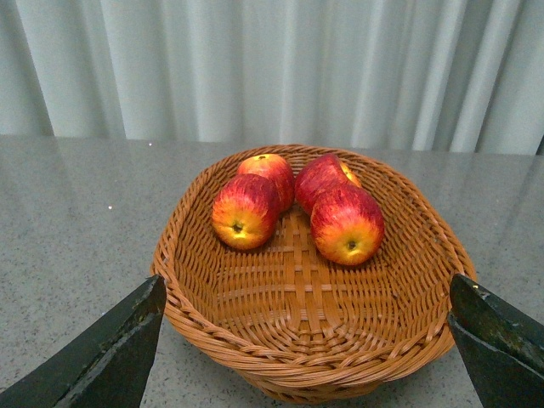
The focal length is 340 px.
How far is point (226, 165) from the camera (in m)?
0.40
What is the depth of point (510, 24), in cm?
52.9
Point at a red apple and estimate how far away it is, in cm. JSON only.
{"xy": [270, 166], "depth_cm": 36.3}
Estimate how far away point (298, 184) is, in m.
0.36
